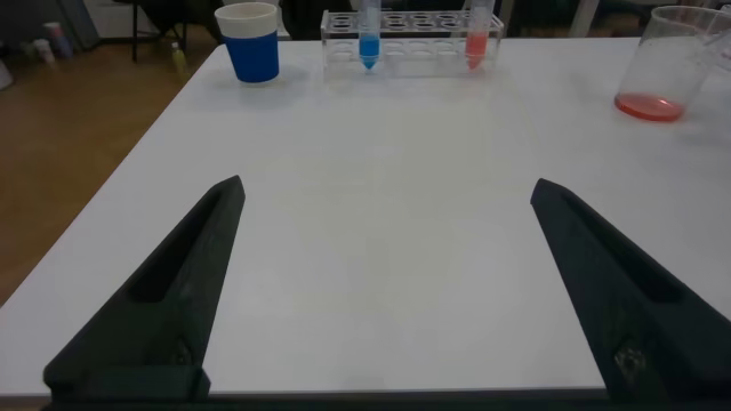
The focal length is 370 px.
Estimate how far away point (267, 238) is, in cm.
29.9
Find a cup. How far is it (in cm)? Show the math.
Position in the image: (259, 66)
Endpoints: (225, 43), (276, 42)
Span in pixels = sqrt((276 - 225)**2 + (43 - 42)**2) = 51 px
Physical span ~ 6.4 cm
Depth = focal length * physical span / span in pixels = 370 * 6.4 / 51 = 46.4 cm
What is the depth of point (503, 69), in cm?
53.9
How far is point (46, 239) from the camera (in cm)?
128.0
